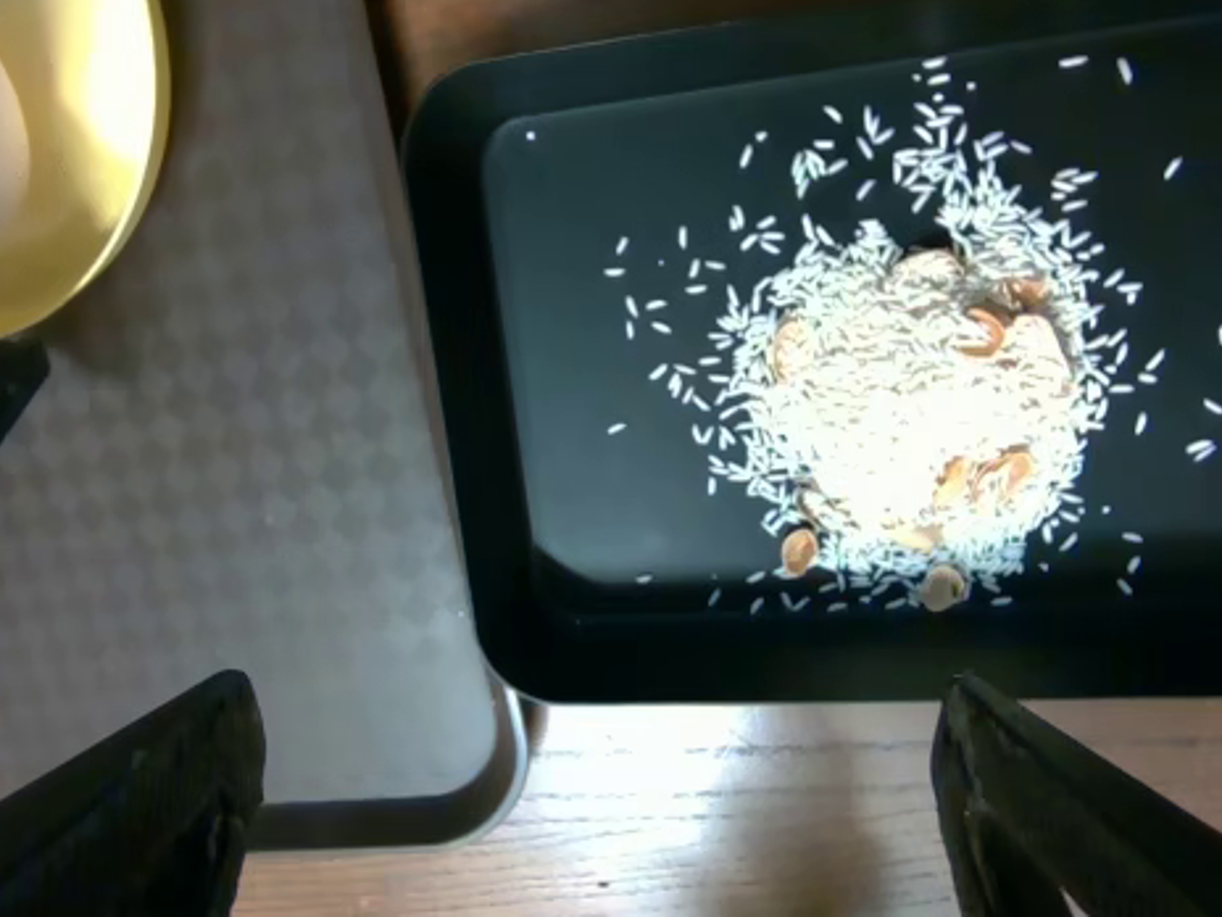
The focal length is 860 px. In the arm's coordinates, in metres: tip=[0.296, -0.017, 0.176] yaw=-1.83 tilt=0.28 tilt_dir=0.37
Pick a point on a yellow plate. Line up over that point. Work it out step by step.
Yellow plate: at (72, 19)
Going straight down, the gripper lands at: (686, 430)
Error right in the picture ≈ -0.200 m
Error up in the picture ≈ 0.130 m
Picture right, in the arm's axes = (cos(yaw), sin(yaw)) = (cos(-1.83), sin(-1.83)) = (-0.256, -0.967)
Picture up, in the arm's axes = (-sin(yaw), cos(yaw)) = (0.967, -0.256)
Move = error right × picture right + error up × picture up = -0.200 × (-0.256, -0.967) + 0.130 × (0.967, -0.256) = (0.177, 0.160) m
New position = tip + move = (0.296, -0.017) + (0.177, 0.160) = (0.473, 0.143) m
Length of the move = √(0.177² + 0.160²) = 0.239 m
Lined up to begin with (within 0.02 m)? 0.239 ≥ 0.02, so no
